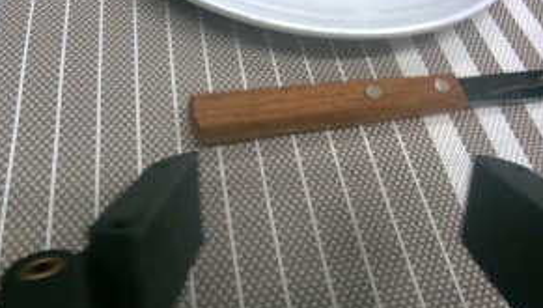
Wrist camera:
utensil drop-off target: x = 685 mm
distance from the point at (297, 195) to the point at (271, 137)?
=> approximately 2.2 centimetres
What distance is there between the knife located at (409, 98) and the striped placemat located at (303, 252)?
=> approximately 6.8 centimetres
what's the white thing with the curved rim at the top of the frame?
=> looks like a plate
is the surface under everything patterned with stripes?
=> yes, it's striped
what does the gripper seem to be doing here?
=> reaching for a wooden-handled utensil
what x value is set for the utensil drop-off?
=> The utensil drop-off x is set to 685 mm.
